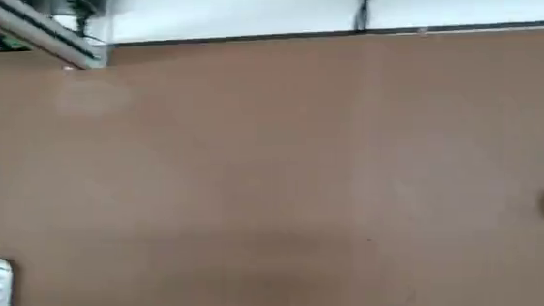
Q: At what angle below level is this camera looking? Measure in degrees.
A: 73
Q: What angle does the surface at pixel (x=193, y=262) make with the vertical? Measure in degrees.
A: 90
